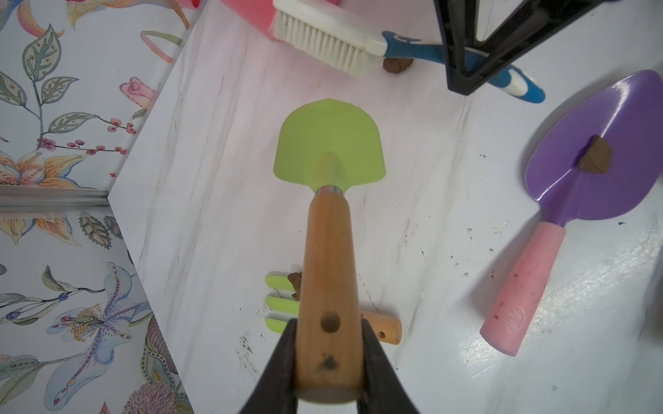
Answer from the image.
What depth does the camera see the spot at pixel [259, 207] at, in mm? Leave out the unit.
330
What's the z-distance of the white-bristled brush at [322, 40] from the camera, in mm? Leave out the unit.
165
Would the spot at pixel [226, 276] be farther from the viewpoint than the green hand rake at [280, 300]?
Yes.
Which sits closer to the camera, the spot at pixel [163, 63] or the spot at pixel [400, 96], in this frame?
spot at pixel [400, 96]
Any idea how far the spot at pixel [250, 277] is from the white-bristled brush at [322, 40], in mm? Leave out the unit.
293
I wonder if the spot at pixel [250, 277] is further away from the camera than the spot at pixel [139, 360].
No.
